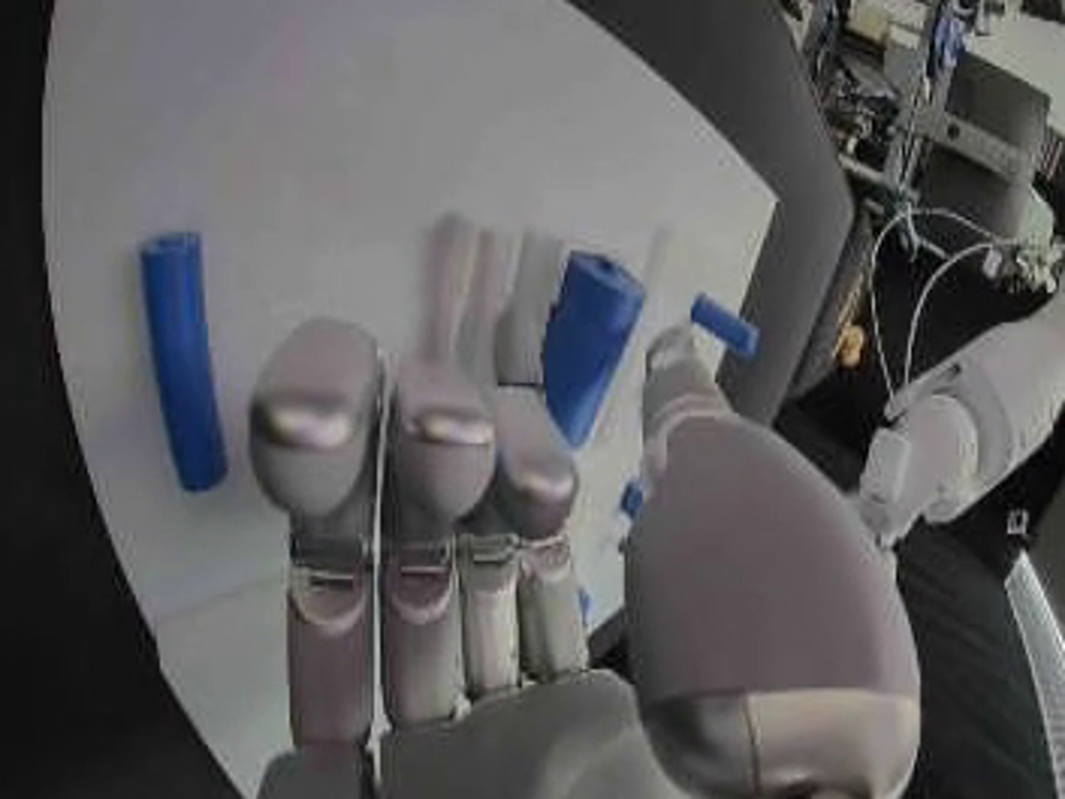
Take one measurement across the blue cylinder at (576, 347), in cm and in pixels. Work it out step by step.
Real size ≈ 2.8 cm
Edges: (545, 337), (616, 361)
Apparent size = sqrt((616 - 545)^2 + (361 - 337)^2) = 75 px
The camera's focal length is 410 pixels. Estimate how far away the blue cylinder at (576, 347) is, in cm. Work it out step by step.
Distance = focal length * real size / apparent size = 410 * 2.8 / 75 = 15.3 cm
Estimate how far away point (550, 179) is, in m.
0.134
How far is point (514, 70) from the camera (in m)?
0.105
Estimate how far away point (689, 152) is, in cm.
18.1
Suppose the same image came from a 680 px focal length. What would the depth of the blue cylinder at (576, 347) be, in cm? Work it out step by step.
Distance = focal length * real size / apparent size = 680 * 2.8 / 75 = 25.4 cm
